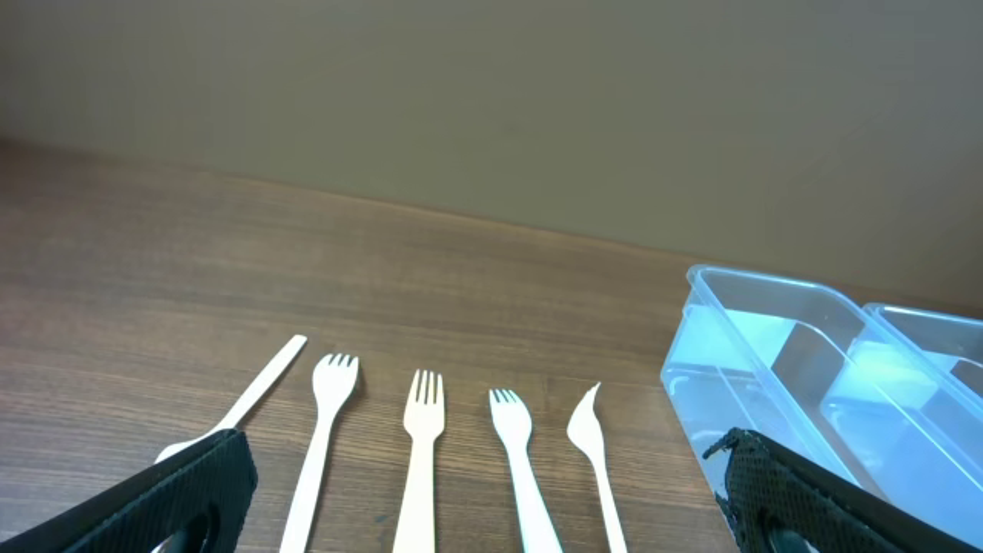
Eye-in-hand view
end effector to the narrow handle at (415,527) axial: 0.104m
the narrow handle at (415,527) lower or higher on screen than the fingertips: lower
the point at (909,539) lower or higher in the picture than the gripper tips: lower
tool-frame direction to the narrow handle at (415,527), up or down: down
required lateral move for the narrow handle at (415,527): left
